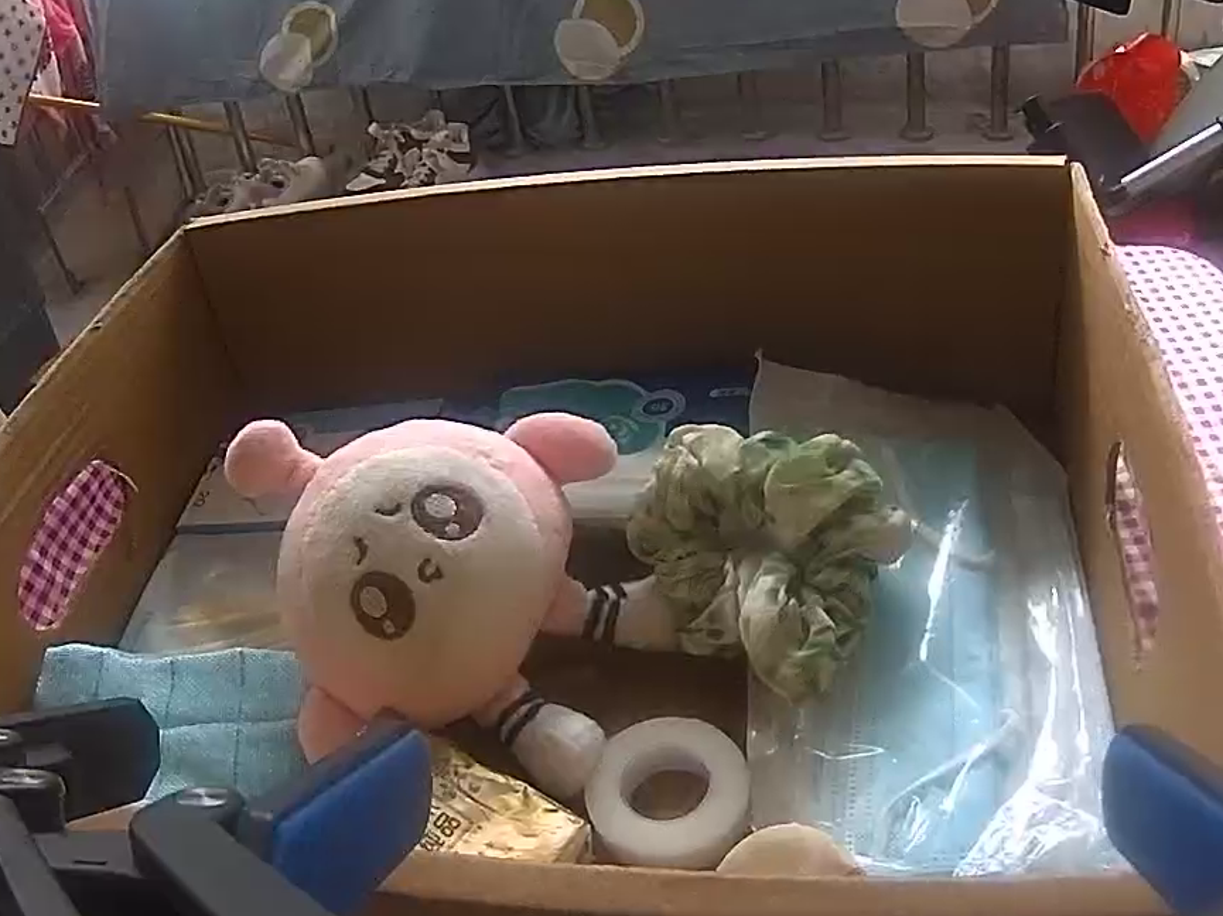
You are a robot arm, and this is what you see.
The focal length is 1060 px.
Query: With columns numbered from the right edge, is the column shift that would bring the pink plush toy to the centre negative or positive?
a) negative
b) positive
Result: a
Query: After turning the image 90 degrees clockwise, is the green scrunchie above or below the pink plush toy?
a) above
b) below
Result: b
